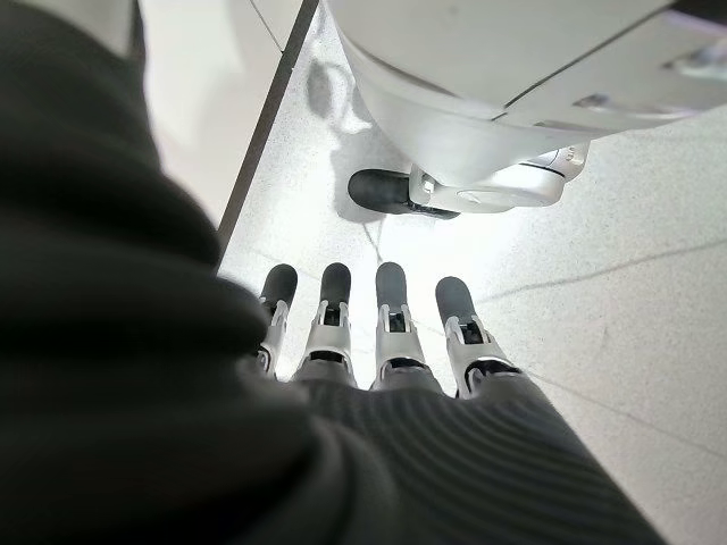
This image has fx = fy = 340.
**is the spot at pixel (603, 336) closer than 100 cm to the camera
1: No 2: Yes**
2

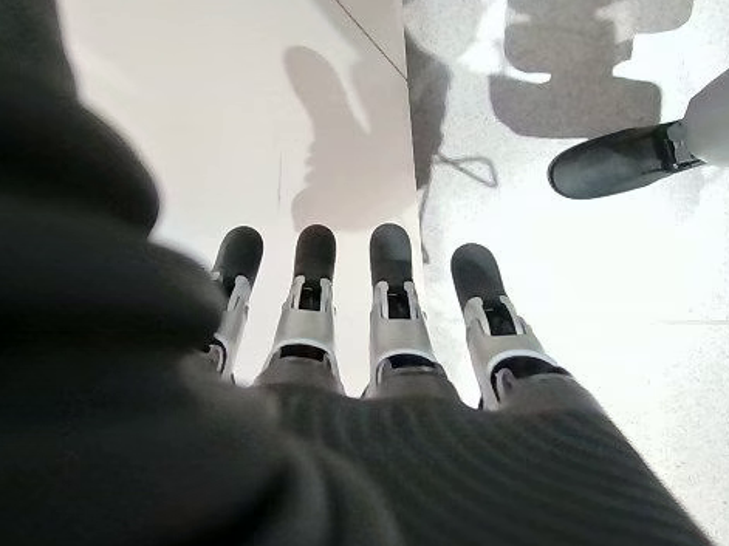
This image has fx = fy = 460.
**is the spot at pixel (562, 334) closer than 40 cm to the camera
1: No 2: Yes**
1

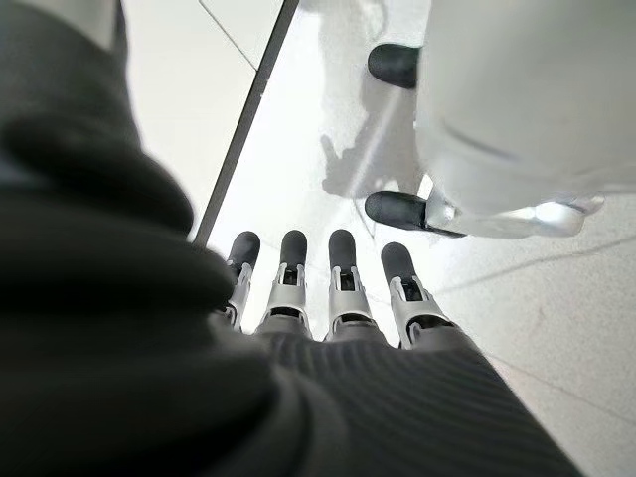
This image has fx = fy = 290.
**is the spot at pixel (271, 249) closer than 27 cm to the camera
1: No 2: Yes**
1

